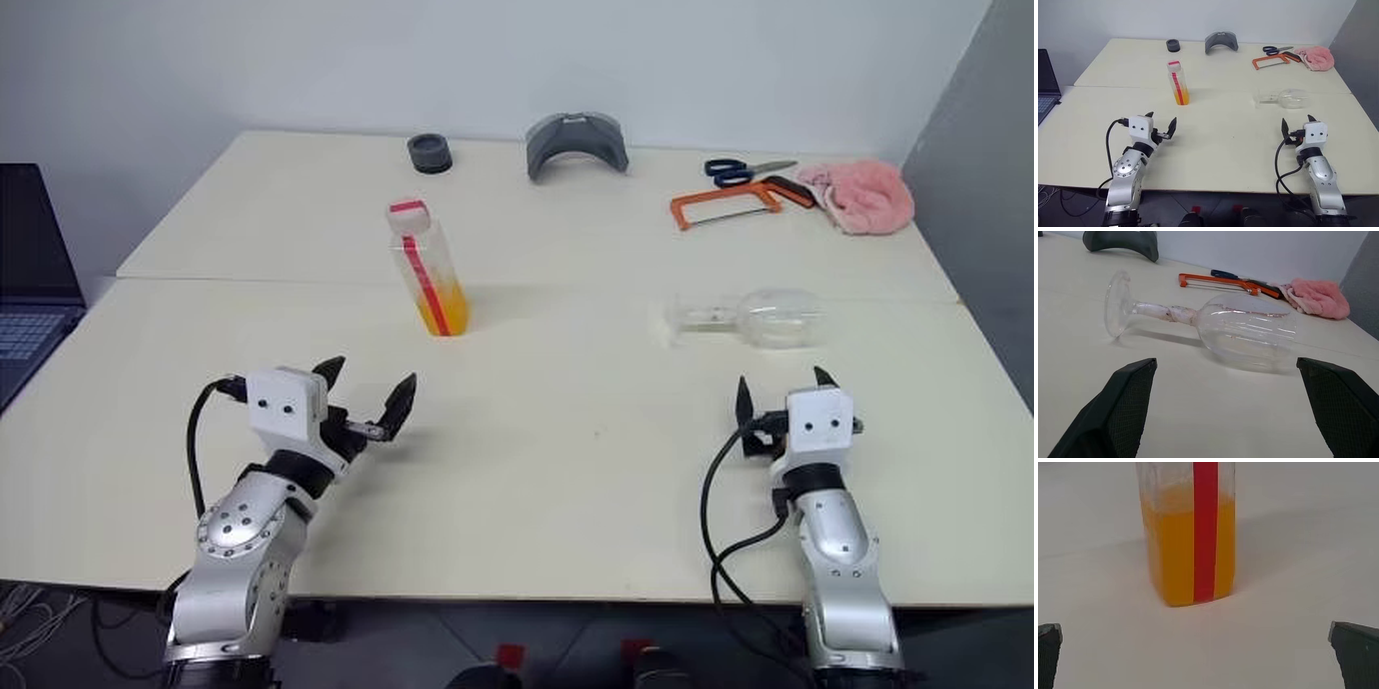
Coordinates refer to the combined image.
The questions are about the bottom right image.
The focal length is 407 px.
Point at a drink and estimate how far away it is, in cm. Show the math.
Location: (1191, 551)
Edge pixels: (1138, 480), (1234, 480)
Size in the image = 1234 - 1138 = 96 px
Physical size ~ 4.7 cm
Depth = focal length * physical size / size in the image = 407 * 4.7 / 96 = 19.9 cm
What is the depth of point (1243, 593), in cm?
22.8
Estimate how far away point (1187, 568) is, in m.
0.209
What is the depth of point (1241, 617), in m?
0.211
